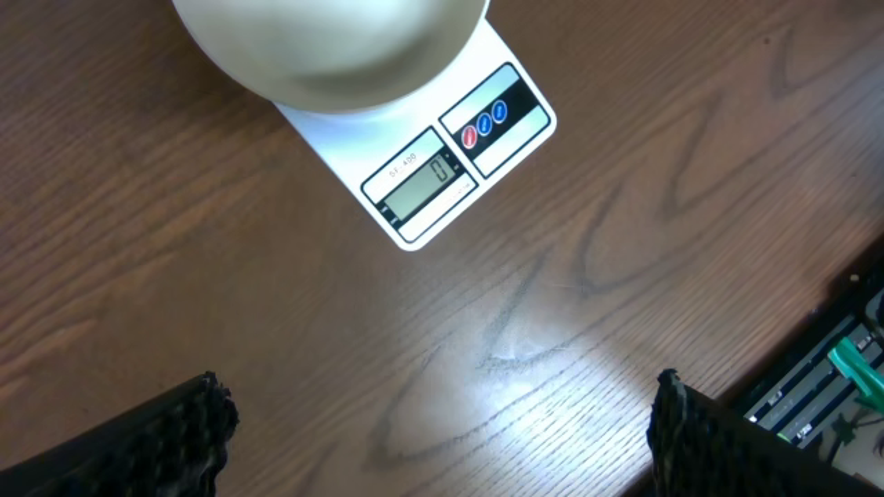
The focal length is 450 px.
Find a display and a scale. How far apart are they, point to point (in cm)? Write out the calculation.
Display: pixel (434, 174), depth ~ 32.1 cm
Scale: pixel (419, 152), depth ~ 31.7 cm
Offset across the image ~ 1.8 cm
Depth offset = 32.1 - 31.7 = 0.4 cm
Total distance = sqrt(offset across the image**2 + depth offset**2) = sqrt(1.8**2 + 0.4**2) = 1.8 cm
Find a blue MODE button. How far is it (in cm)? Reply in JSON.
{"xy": [499, 109], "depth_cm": 32.4}
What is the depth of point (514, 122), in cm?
32.7
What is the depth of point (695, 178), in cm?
36.3
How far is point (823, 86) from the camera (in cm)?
37.2
